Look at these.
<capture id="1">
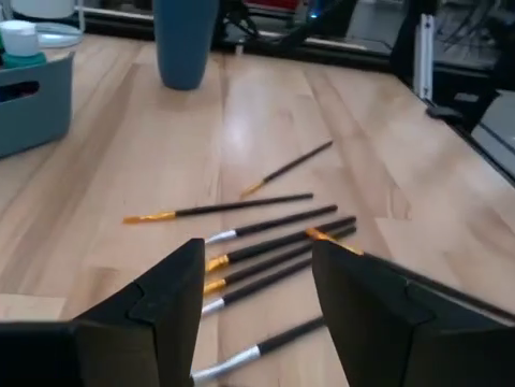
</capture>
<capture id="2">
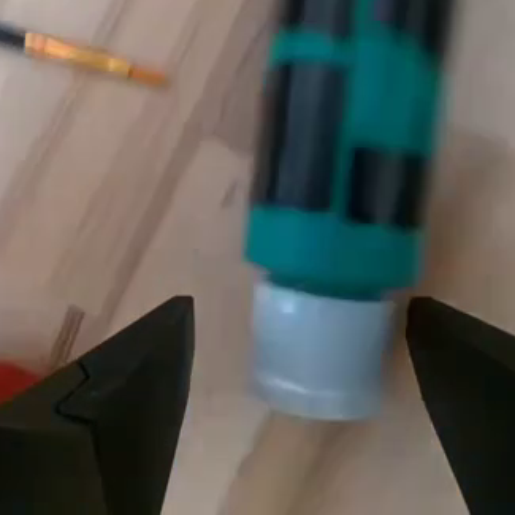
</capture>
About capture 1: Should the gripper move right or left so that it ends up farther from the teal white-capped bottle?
right

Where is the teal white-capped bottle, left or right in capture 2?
right

